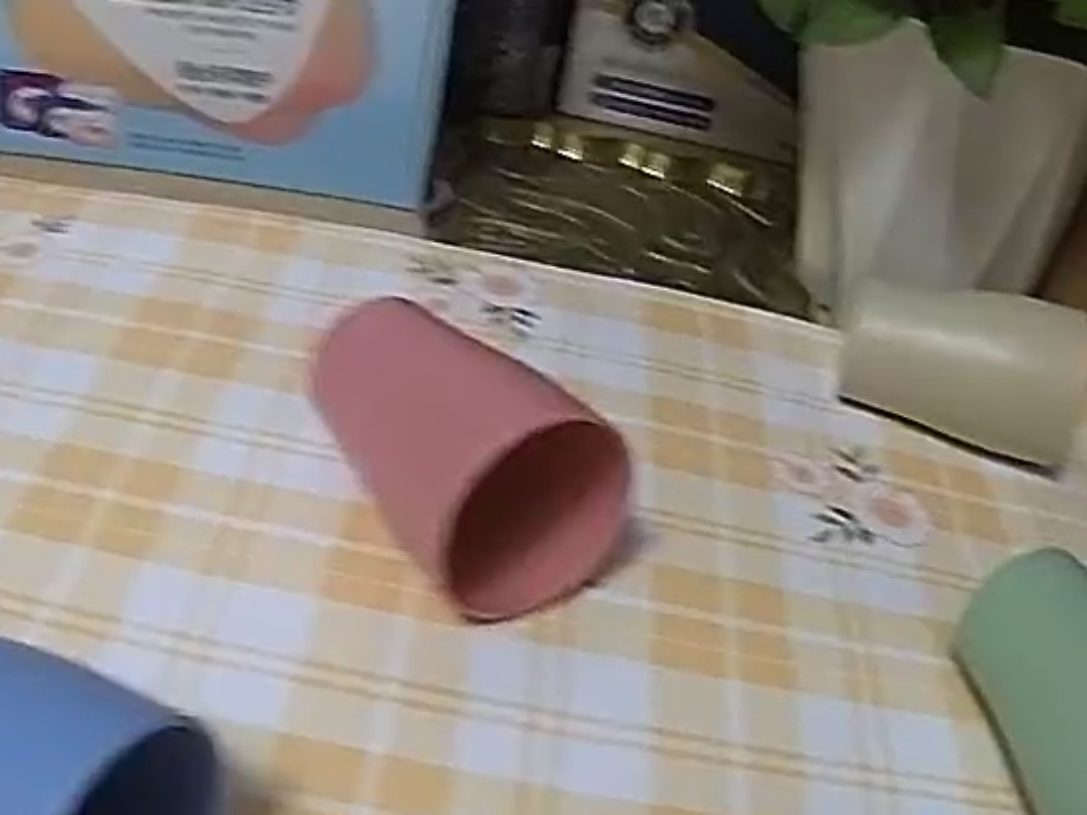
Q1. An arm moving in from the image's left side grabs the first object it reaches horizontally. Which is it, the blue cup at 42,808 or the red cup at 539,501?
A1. the blue cup

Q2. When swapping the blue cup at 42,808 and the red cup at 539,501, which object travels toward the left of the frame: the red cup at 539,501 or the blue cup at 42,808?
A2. the red cup

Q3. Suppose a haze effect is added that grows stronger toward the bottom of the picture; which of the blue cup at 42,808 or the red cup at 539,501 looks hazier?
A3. the blue cup

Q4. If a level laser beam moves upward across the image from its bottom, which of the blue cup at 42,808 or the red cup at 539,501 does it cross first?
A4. the blue cup

